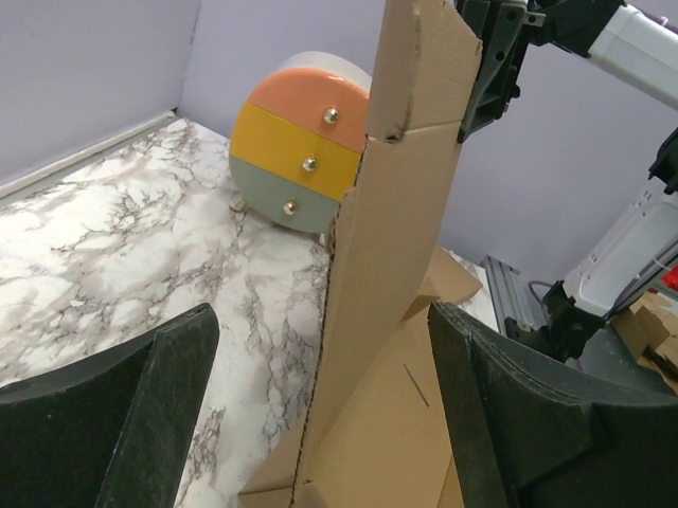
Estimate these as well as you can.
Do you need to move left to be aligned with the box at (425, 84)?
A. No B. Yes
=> A
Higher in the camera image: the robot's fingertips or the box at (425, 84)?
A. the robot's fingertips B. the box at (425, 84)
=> B
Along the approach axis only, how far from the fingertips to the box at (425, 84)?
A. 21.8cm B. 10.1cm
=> B
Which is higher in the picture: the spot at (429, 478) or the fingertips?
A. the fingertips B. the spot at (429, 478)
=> A
